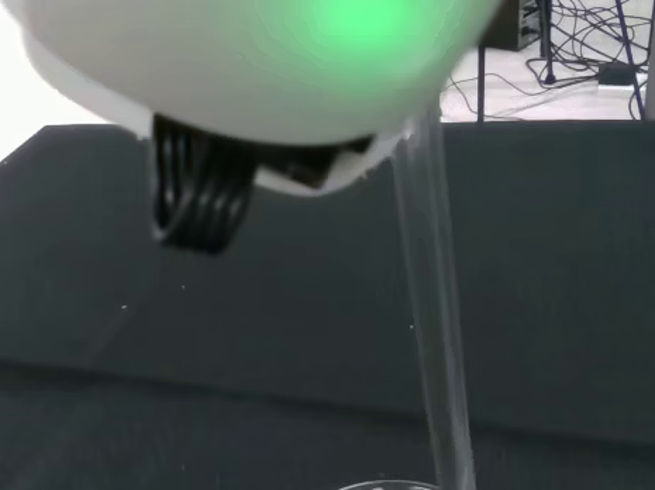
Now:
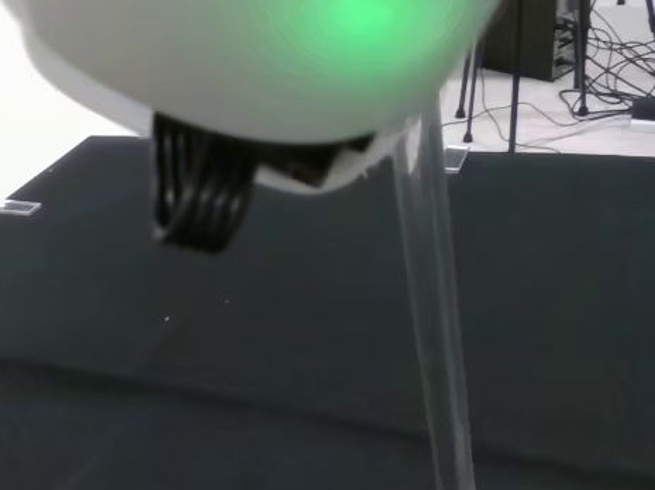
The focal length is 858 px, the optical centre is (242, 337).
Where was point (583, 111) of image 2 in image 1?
[550, 80]
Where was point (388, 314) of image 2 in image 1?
[343, 291]
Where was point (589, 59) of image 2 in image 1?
[554, 27]
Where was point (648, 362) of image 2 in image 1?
[600, 326]
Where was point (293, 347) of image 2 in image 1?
[249, 329]
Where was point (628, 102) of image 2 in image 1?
[595, 68]
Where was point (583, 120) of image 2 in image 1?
[551, 88]
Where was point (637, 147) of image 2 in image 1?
[604, 112]
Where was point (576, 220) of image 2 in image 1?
[529, 187]
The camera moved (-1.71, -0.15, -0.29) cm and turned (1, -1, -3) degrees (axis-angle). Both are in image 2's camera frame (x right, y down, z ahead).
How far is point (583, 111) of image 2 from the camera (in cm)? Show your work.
Match in image 1: (550, 80)
Lens distortion: small
With the camera's turn undone = (550, 80) rotated by (-1, 1, 3) degrees = (578, 111)
Parallax in x = 578 - 583 = -5 px, too small to triangulate
Depth by eye: about 254.3 cm
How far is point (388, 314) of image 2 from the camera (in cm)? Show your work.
Match in image 1: (343, 291)
Lens distortion: small
With the camera's turn undone = (343, 291) rotated by (-1, 1, 3) degrees = (360, 312)
Parallax in x = 360 - 388 = -28 px
Pixels from centre = 360 - 242 = 118 px
Depth = (focal length * move right - pixels from centre * move ahead) / parallax = (858 * (-1.71) - 118 * (-0.29)) / (-28) = (-1467.18 - (-34.22)) / (-28) = -1432.96 / (-28) = 51.2 cm
